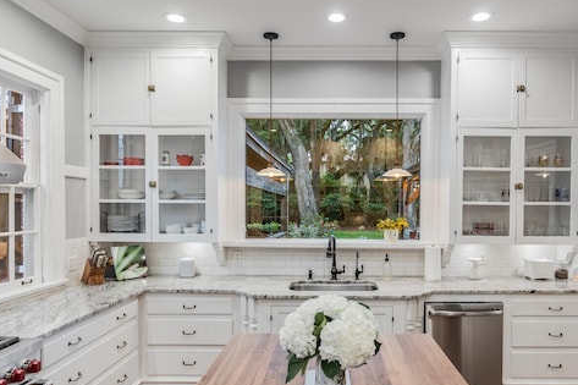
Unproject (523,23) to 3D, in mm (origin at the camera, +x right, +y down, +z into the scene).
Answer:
(1831, -1313, 3330)

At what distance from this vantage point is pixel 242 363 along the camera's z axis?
6.08 ft

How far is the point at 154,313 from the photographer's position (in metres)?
3.44

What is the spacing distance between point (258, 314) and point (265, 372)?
157 cm

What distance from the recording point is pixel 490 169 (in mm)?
3582

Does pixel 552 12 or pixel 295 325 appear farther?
pixel 552 12

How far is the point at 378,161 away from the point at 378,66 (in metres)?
0.87

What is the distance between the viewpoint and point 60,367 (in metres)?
2.47

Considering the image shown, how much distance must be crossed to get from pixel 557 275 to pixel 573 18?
2.04 metres

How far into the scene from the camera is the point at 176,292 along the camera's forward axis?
135 inches

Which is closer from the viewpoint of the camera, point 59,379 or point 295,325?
point 295,325

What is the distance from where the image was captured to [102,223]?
151 inches

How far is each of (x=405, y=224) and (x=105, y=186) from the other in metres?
2.63

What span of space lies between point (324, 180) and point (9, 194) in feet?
8.13

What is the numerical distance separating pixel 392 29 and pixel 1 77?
2767mm

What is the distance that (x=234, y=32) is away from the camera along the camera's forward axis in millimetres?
3700

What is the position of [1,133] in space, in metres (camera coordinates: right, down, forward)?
(-1.84, -0.37, 3.00)

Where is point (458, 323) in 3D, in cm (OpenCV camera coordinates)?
(129, 99, 318)

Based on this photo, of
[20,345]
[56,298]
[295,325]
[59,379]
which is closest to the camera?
[295,325]

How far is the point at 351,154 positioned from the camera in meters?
4.18

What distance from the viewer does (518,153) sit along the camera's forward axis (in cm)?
354

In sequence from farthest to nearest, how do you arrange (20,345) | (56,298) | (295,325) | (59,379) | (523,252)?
(523,252)
(56,298)
(59,379)
(20,345)
(295,325)
